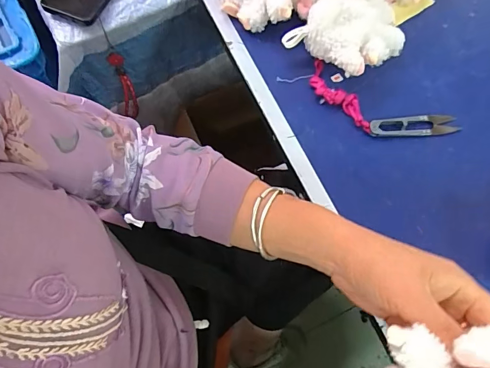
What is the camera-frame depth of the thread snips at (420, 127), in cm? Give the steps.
Edge pixels: (369, 129), (456, 124)
Real span across the line of sight ≈ 9.9 cm
Span in the image = √((456 - 369)² + (129 - 124)²) = 87 px
Focal length ≈ 380 px
Distance = focal length · real span / span in the image = 380 · 9.9 / 87 = 43.2 cm
